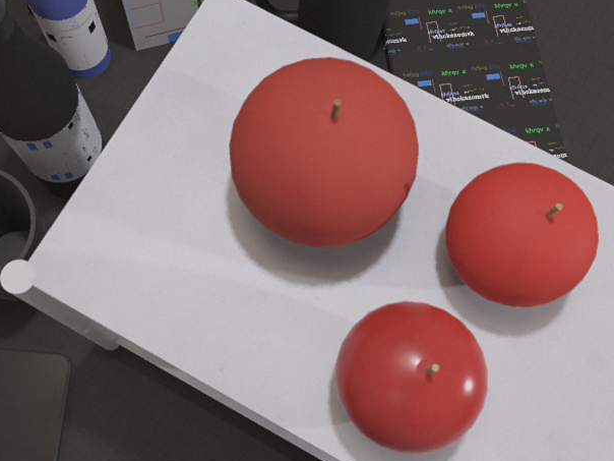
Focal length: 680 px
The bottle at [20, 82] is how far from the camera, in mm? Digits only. 387
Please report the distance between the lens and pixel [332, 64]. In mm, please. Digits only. 268
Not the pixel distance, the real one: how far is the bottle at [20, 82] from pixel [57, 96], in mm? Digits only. 28
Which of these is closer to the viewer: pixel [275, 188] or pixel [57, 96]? pixel [275, 188]
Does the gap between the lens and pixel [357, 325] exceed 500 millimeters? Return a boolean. false
